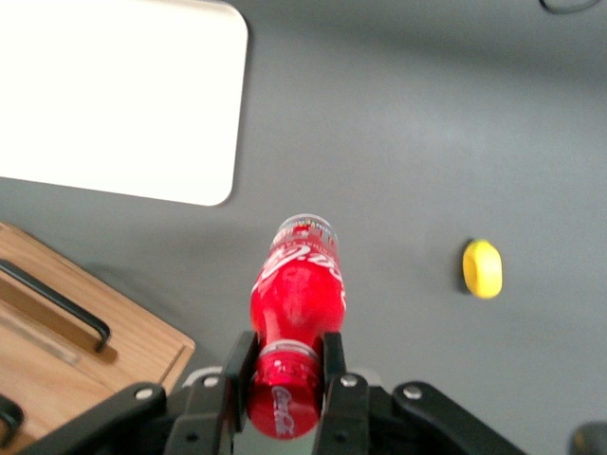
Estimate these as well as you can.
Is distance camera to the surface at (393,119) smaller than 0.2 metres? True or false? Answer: false
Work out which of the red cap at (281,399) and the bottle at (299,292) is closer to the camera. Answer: the red cap
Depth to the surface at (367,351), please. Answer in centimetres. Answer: 59.1 centimetres
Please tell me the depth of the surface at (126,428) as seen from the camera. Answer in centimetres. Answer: 9.5 centimetres
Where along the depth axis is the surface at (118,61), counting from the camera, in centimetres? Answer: 48.7 centimetres
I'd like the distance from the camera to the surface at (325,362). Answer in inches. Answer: 4.8 inches
